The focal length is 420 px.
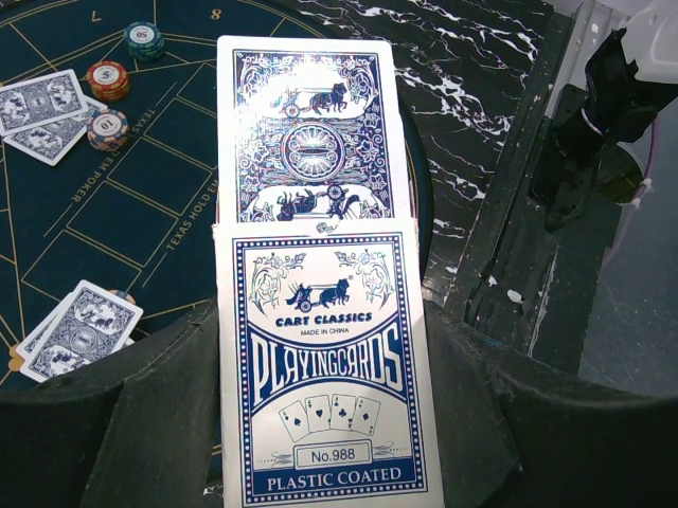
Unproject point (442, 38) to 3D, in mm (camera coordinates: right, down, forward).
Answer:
(154, -304, 572)

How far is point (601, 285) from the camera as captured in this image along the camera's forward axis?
18.50 inches

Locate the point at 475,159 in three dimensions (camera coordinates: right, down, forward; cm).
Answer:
(17.7, -12.0, 50.8)

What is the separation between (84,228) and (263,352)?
388 mm

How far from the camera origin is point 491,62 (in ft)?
1.867

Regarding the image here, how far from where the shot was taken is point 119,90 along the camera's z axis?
1.480 feet

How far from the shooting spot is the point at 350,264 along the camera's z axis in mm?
133

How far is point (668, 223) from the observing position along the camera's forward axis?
1.695ft

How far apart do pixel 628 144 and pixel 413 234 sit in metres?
0.578

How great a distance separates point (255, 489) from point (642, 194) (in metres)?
0.629

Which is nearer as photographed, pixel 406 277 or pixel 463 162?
pixel 406 277

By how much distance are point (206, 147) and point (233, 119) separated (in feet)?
1.107

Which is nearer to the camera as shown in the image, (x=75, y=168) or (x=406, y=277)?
(x=406, y=277)

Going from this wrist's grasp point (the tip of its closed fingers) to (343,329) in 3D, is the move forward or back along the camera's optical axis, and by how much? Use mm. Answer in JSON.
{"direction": "back", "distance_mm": 22}

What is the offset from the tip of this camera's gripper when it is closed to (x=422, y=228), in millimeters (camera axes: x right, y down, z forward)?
(102, -50, 307)

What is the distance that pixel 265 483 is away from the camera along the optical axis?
0.226ft

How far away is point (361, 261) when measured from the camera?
13.3 cm

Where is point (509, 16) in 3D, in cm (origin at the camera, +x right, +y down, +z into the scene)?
(26.4, -35.8, 60.8)

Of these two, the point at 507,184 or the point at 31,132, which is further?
the point at 507,184

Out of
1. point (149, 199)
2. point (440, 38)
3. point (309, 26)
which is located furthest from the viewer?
point (440, 38)

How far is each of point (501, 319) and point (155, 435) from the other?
45.6cm

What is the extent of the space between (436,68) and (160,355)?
565 mm

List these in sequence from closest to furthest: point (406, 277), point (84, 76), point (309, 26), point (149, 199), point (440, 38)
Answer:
1. point (406, 277)
2. point (149, 199)
3. point (84, 76)
4. point (309, 26)
5. point (440, 38)

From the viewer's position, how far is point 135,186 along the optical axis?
42.6 cm

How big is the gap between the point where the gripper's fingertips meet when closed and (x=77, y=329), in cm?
29.9

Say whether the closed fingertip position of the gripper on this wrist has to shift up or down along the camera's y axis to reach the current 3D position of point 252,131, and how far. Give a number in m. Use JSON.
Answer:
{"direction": "up", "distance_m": 0.061}

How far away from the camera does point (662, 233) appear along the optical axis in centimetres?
50.9
